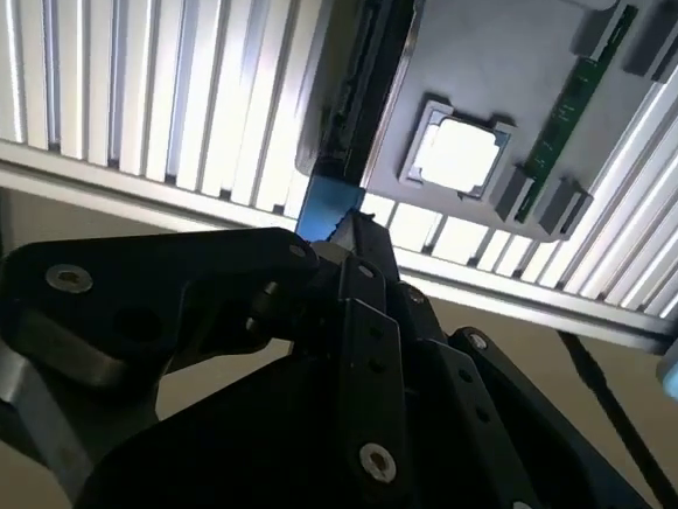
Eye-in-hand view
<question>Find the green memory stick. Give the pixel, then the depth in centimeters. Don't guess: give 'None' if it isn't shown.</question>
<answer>(567, 98), 28.7 centimetres</answer>
